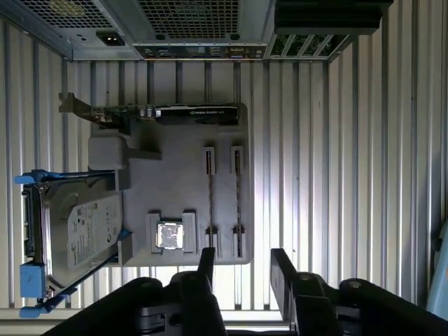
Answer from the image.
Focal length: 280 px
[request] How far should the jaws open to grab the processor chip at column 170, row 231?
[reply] 0.034 metres.
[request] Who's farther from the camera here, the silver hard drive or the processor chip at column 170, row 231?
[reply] The processor chip.
